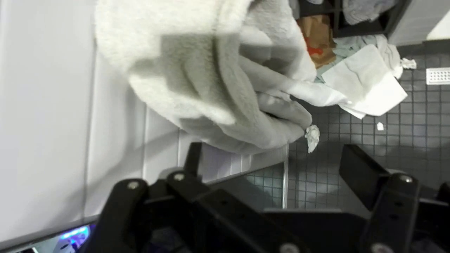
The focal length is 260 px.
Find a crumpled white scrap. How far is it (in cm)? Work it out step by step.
Location: (312, 138)
Opposite edges: (312, 124), (312, 152)
Size in the image = 152 − 124 = 28 px
Real size ≈ 15.5 cm
Distance from the camera = focal length × real size / size in the image = 260 × 15.5 / 28 = 143.9 cm
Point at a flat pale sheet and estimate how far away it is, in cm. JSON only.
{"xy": [372, 80], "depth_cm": 125.5}
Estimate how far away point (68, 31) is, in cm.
20.7
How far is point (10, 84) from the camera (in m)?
0.169
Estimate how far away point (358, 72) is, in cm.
128.0
